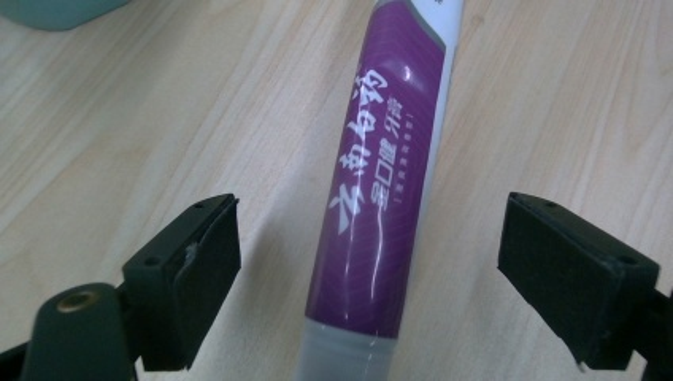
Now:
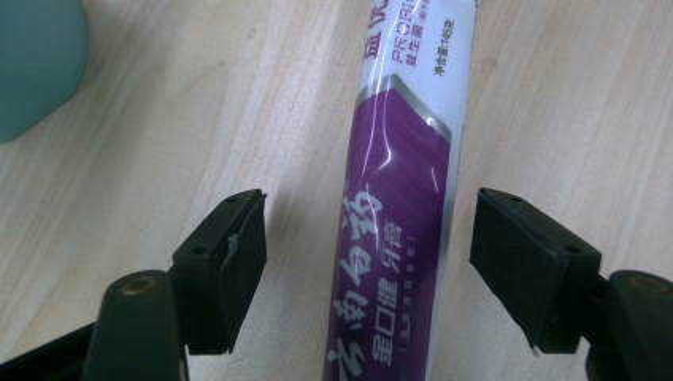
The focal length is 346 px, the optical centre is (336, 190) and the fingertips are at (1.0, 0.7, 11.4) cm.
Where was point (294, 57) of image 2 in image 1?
out of view
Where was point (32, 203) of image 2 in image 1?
[74, 83]
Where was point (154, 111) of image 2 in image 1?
[197, 22]
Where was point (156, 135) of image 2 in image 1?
[195, 41]
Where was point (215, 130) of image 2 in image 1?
[246, 43]
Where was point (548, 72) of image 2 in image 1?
[525, 30]
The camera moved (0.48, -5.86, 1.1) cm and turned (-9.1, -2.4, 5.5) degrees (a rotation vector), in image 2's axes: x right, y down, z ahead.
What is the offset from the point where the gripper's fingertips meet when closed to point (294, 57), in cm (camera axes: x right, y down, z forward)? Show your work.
Same point in image 1: out of view, so can't triangulate
Depth by eye ~ 12.3 cm
Right of the camera = (x - centre x) * depth / focal length = (294 - 336) * 12.3 / 346 = -1.5 cm
Down from the camera = (y - centre y) * depth / focal length = (57 - 190) * 12.3 / 346 = -4.7 cm
Offset = (right, down, depth) - fingertips = (-1.5, -4.7, 12.3) - (1.0, 0.7, 11.4) = (-2.5, -5.4, 0.9) cm
If I closed now, would that point be between the fingertips? no
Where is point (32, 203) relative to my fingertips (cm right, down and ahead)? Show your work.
Same point in image 1: (74, 83)
Lens distortion: small
Corrected for the turn = (74, 83) rotated by (9.1, 2.4, -5.5) degrees = (70, 50)
Disparity in y = 50 - 203 = -153 px
Pixels from centre = 50 - 190 = -140 px
Depth = (focal length * move down - pixels from centre * move ahead) / disparity = (346 * (-5.86) - (-140) * 1.1) / (-153) = (-2027.56 - (-154)) / (-153) = -1873.56 / (-153) = 12.2 cm
Right of the camera ~ -10.9 cm
Down from the camera ~ 0.5 cm
Offset = (right, down, depth) - fingertips = (-10.9, 0.5, 12.2) - (1.0, 0.7, 11.4) = (-11.9, -0.2, 0.8) cm
If I closed now, would that point be between the fingertips? no
